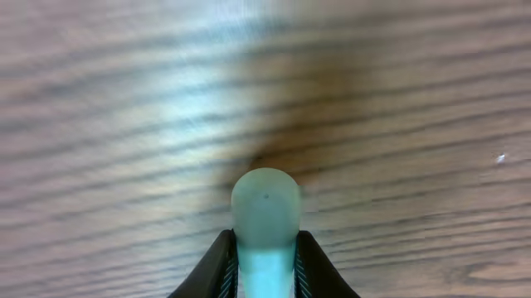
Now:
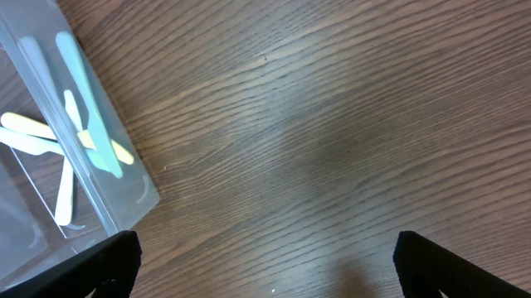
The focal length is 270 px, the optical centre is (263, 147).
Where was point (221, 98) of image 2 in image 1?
out of view
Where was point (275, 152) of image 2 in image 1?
out of view
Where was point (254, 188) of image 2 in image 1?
out of view
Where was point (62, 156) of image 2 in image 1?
out of view
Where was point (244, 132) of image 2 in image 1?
out of view
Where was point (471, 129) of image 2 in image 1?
out of view
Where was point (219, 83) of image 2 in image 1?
out of view
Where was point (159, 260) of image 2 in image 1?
out of view
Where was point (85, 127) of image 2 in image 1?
out of view
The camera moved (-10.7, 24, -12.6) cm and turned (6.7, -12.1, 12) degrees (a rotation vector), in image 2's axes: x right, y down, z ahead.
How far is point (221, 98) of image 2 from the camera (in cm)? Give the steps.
In image 1: out of view, so can't triangulate
Depth by eye ≈ 29.4 cm
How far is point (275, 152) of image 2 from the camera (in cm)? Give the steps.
In image 1: out of view, so can't triangulate
Depth by eye ≈ 29.6 cm
